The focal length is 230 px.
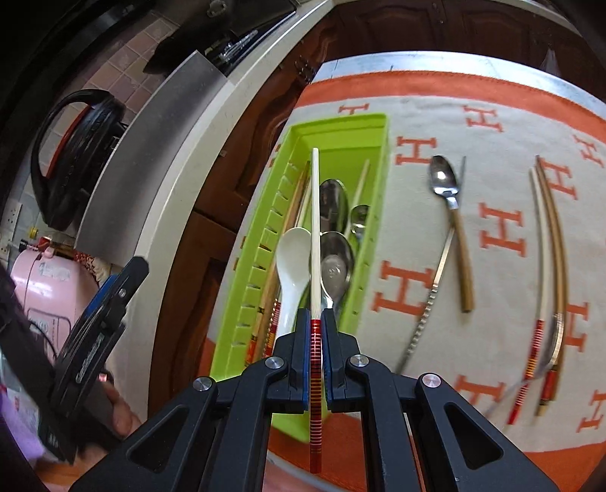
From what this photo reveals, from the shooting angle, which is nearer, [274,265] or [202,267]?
[274,265]

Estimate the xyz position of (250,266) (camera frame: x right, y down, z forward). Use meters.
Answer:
(-0.061, 0.007, 0.221)

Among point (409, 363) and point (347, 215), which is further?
point (347, 215)

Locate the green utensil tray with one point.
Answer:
(373,128)

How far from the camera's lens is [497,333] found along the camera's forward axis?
0.137 metres

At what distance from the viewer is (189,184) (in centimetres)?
24.9

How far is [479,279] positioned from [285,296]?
0.576 ft

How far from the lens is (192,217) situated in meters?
0.284

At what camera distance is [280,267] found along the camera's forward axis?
0.223 m

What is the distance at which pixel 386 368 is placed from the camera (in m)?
0.075

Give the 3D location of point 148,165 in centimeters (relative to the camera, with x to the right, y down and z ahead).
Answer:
(-22.1, -12.6, 23.6)

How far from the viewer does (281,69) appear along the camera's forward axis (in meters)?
0.345

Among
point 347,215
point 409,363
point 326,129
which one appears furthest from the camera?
point 326,129

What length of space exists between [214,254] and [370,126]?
0.274 m

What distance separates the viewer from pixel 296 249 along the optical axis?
0.706 ft

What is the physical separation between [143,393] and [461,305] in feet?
1.251

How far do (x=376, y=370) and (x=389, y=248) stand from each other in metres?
0.144

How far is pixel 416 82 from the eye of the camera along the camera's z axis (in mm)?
241
